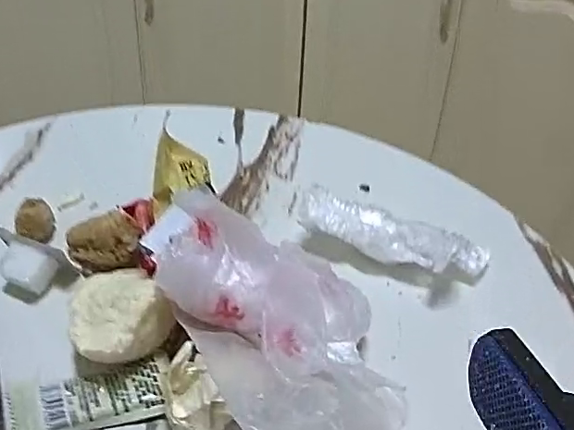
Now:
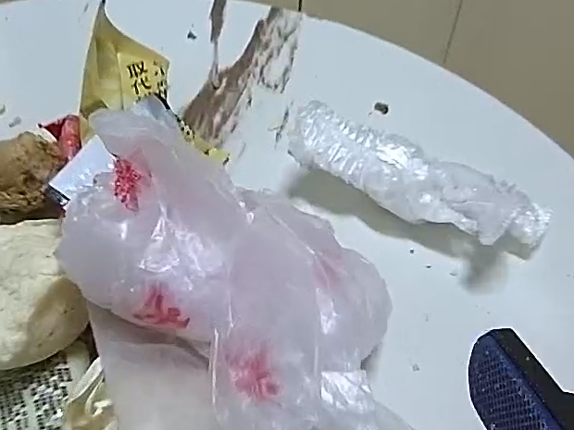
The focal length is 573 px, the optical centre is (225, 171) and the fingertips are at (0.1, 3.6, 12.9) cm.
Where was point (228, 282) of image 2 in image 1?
[268, 290]
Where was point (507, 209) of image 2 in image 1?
[453, 249]
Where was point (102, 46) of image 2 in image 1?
[164, 149]
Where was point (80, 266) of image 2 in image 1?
[174, 285]
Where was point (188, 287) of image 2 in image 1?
[244, 293]
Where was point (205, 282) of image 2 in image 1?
[254, 289]
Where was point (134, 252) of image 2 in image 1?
[210, 274]
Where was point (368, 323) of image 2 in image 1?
[355, 319]
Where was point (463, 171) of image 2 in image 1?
[421, 226]
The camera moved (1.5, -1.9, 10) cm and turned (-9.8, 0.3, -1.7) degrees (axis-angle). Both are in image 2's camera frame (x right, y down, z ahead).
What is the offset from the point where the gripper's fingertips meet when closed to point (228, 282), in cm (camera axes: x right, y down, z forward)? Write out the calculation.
In image 1: (268, 290)
Lens distortion: small
With the camera's turn undone = (268, 290) rotated by (9.8, -0.3, 1.7) degrees = (262, 191)
Disparity in y = 191 - 282 = -91 px
Pixels from centre = 191 - 171 = 20 px
Depth = (focal length * move down - pixels from centre * move ahead) / disparity = (573 * (-1.9) - 20 * 10) / (-91) = (-1088.7 - 200) / (-91) = -1288.7 / (-91) = 14.2 cm
Right of the camera = (x - centre x) * depth / focal length = (228 - 225) * 14.2 / 573 = 0.1 cm
Down from the camera = (y - centre y) * depth / focal length = (282 - 171) * 14.2 / 573 = 2.8 cm
Offset = (right, down, depth) - fingertips = (0.1, 2.8, 14.2) - (0.1, 3.6, 12.9) = (0.0, -0.8, 1.3) cm
If I closed now, would that point be between the fingertips? maybe
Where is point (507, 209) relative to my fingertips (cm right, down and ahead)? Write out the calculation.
In image 1: (453, 249)
Lens distortion: too large to triangulate
Depth by eye ~ 20.7 cm
Right of the camera ~ 11.2 cm
Down from the camera ~ 1.5 cm
Offset = (right, down, depth) - fingertips = (11.2, 1.5, 20.7) - (0.1, 3.6, 12.9) = (11.1, -2.1, 7.8) cm
If I closed now, would that point be between the fingertips? no
